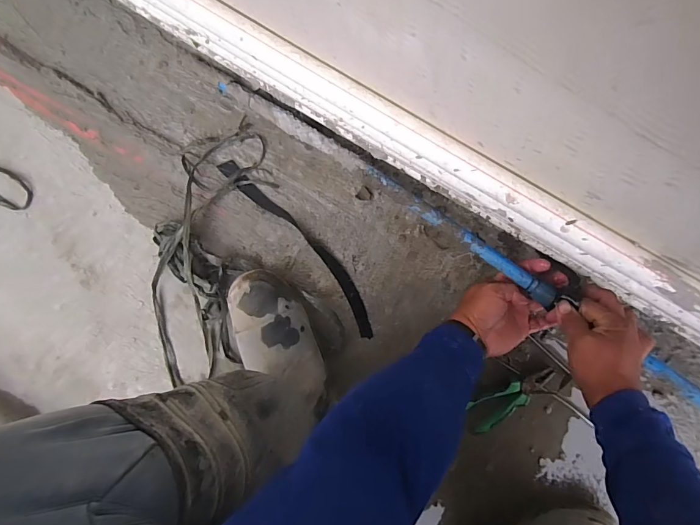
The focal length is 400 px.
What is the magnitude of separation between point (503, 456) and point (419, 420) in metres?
0.383

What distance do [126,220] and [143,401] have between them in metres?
0.373

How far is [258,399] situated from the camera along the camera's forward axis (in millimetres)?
510

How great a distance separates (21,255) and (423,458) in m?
0.739

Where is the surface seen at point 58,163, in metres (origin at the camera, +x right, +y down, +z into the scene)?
(-0.478, -0.164, 0.666)

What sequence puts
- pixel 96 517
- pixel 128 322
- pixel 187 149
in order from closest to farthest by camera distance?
pixel 96 517 < pixel 187 149 < pixel 128 322

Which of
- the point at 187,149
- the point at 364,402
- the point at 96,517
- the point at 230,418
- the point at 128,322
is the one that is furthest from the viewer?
the point at 128,322

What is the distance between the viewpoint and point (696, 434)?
2.045 ft

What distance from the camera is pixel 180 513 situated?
1.067 feet

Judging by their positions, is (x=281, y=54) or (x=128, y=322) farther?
(x=128, y=322)

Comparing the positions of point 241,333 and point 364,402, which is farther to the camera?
point 241,333

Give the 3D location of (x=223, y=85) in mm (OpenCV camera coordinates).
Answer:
(-184, -259, 586)

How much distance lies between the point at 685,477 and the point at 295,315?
0.462 meters

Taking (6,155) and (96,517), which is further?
(6,155)

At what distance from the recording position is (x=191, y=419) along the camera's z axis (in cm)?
40.1

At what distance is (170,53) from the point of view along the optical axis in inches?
23.60

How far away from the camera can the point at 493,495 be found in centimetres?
66.1

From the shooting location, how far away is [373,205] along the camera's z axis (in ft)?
2.007

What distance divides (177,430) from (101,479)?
3.44 inches

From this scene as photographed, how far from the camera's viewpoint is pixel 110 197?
0.662 metres

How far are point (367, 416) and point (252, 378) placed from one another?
0.214 m

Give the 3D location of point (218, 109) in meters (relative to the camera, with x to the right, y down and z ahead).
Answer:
(-0.199, -0.233, 0.610)

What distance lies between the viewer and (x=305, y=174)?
0.617 metres
